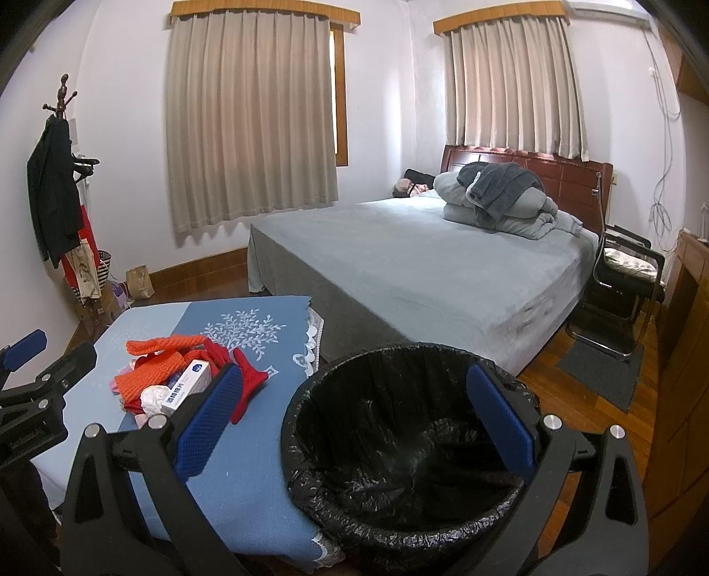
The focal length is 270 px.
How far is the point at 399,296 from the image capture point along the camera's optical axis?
0.728 meters

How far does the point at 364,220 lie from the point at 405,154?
184.8 cm

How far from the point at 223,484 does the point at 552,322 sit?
1.223m

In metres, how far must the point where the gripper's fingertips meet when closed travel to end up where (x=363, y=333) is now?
0.663

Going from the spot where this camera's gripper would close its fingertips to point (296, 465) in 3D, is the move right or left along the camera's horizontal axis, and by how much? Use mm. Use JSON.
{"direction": "left", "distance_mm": 66}

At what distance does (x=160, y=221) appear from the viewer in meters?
1.735

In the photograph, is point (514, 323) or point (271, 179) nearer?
point (514, 323)

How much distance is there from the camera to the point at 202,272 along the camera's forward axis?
6.840 ft

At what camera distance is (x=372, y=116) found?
2457mm

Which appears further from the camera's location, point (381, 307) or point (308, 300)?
point (381, 307)

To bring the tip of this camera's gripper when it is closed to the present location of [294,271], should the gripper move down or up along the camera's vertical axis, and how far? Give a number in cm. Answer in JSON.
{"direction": "up", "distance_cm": 12.3}

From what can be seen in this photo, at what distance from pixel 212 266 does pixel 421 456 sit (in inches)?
88.92

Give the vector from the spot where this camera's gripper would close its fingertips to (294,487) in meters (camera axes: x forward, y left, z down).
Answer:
(0.091, 0.064, 0.167)

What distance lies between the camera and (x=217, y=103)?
1574 mm

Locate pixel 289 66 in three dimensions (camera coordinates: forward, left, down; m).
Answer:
(1.707, 0.585, -1.957)

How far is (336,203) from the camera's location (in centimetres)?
260.0

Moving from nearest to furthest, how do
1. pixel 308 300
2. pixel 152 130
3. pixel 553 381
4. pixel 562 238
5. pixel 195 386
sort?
pixel 195 386 → pixel 308 300 → pixel 553 381 → pixel 562 238 → pixel 152 130

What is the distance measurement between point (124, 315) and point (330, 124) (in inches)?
91.30

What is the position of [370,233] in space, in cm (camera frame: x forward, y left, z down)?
(130.7, -6.8, -27.8)

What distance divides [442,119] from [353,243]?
2.316m

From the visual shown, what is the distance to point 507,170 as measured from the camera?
1.198 meters

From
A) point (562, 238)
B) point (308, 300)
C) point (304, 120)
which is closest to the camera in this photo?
point (308, 300)

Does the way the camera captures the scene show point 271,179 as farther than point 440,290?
Yes

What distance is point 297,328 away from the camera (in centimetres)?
53.4

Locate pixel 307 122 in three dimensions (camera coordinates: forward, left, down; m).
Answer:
(2.036, 0.432, -1.482)

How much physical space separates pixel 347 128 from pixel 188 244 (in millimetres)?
1846

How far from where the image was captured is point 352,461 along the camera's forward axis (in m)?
0.388
